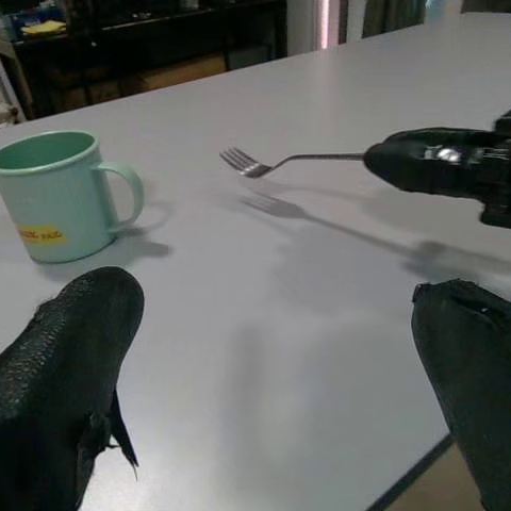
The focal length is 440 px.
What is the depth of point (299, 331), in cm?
25.3
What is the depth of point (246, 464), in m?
0.193
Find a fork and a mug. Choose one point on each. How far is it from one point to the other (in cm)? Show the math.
Fork: at (249, 167), depth ≈ 38.4 cm
Mug: at (50, 180), depth ≈ 28.7 cm
Difference in the image plane ≈ 13.8 cm
Depth difference = 38.4 - 28.7 = 9.7 cm
Straight-line distance = sqrt(difference in the image plane^2 + depth difference^2) = sqrt(13.8^2 + 9.7^2) = 16.9 cm
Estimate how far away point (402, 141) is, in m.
0.241
